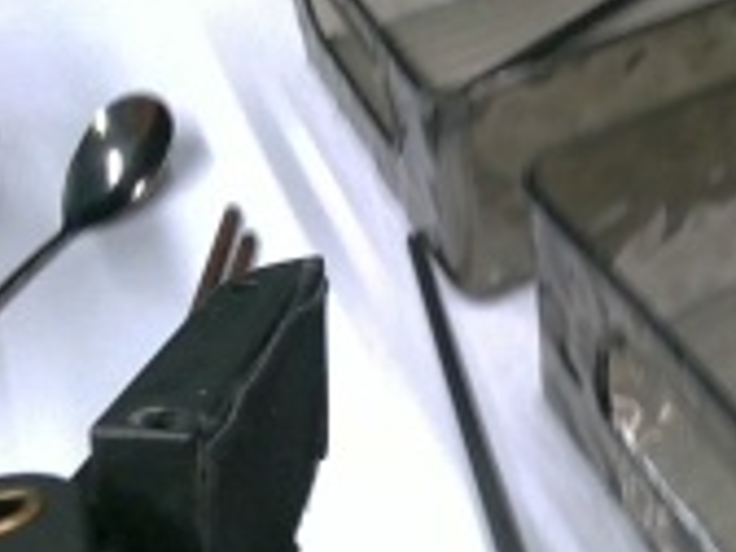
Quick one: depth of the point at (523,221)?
about 10.1 inches
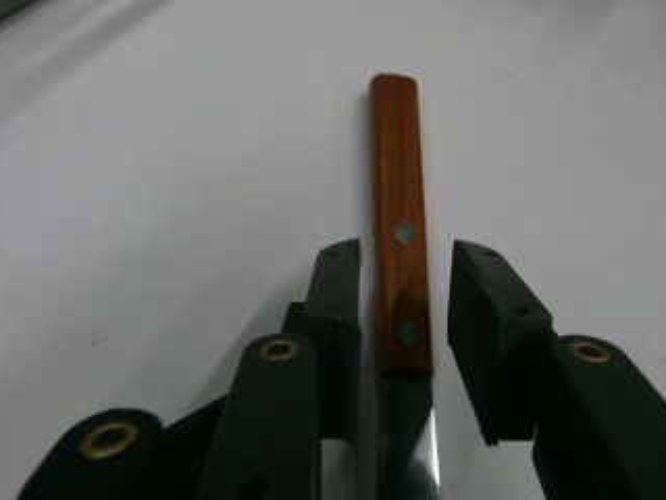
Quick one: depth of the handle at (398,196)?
about 4.4 inches
